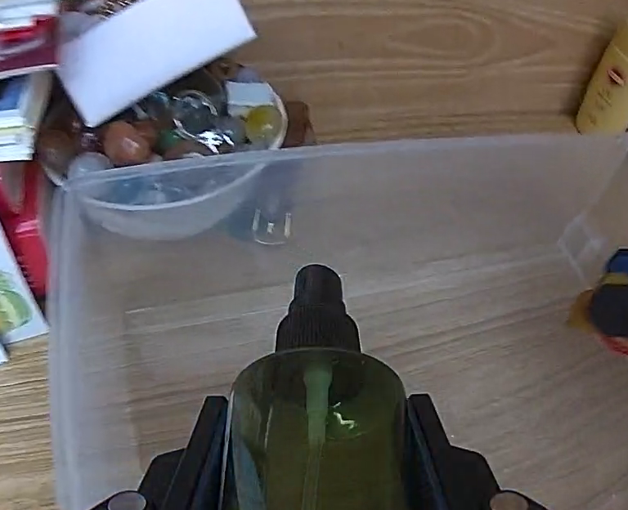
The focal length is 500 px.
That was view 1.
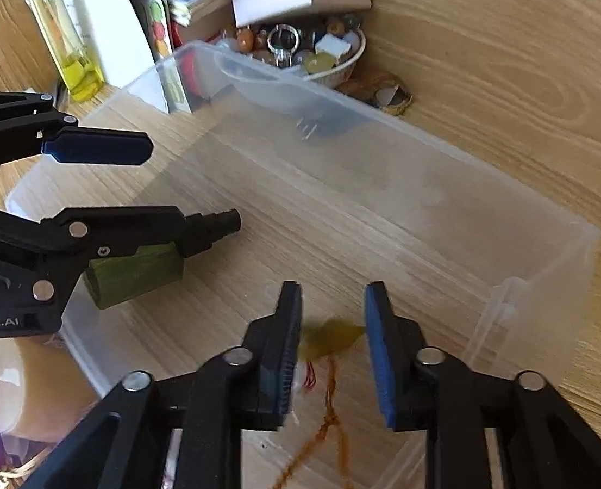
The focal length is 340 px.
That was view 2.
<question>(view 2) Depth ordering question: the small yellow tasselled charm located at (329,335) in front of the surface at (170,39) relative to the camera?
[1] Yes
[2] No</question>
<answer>[1] Yes</answer>
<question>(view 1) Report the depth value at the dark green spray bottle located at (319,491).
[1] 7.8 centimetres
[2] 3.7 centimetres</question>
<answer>[1] 7.8 centimetres</answer>
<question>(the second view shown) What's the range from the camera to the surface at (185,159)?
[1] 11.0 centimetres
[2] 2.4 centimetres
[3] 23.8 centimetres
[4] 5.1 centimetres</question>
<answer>[3] 23.8 centimetres</answer>
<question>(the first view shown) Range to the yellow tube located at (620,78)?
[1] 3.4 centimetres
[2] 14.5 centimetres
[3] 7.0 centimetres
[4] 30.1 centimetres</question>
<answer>[4] 30.1 centimetres</answer>
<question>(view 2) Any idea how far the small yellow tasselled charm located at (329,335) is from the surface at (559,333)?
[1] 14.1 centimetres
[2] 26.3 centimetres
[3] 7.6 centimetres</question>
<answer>[1] 14.1 centimetres</answer>
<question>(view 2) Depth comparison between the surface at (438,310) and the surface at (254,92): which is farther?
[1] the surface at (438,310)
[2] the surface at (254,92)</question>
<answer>[2] the surface at (254,92)</answer>
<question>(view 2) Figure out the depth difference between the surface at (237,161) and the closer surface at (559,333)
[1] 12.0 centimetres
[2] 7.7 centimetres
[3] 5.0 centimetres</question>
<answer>[2] 7.7 centimetres</answer>
